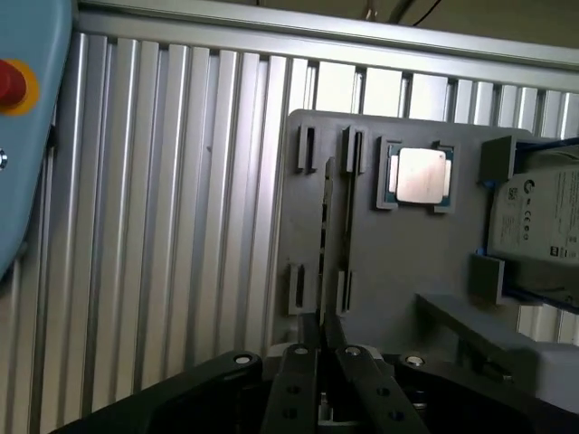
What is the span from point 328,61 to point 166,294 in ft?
0.763

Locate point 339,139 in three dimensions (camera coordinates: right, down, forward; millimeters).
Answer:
(41, -65, 284)

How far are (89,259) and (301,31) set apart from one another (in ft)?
0.823

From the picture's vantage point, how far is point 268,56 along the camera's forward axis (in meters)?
0.289

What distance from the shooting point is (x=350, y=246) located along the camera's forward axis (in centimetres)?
28.1

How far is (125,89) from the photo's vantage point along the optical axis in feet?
0.917

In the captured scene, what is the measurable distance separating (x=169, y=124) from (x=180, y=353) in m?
0.187

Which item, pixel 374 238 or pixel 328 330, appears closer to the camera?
pixel 328 330

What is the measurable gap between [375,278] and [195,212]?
0.512 ft

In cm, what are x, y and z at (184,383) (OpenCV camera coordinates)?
(-2.6, 4.1, 8.8)

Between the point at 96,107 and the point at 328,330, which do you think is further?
the point at 96,107

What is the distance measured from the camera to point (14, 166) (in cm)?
23.5

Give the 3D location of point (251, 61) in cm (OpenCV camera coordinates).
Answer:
(-3.0, -13.0, 28.6)

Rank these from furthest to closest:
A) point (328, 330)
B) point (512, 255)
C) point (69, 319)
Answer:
1. point (69, 319)
2. point (512, 255)
3. point (328, 330)

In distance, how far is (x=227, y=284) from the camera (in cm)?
29.2

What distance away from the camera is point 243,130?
288mm

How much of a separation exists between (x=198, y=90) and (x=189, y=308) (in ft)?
0.580

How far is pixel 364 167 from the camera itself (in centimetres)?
26.2

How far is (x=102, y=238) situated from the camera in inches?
11.16

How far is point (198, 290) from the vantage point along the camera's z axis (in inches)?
11.43

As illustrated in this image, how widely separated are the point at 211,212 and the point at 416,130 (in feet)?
0.587

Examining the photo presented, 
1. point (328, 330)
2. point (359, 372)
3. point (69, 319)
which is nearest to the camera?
point (359, 372)

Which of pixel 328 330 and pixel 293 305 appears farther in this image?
pixel 293 305
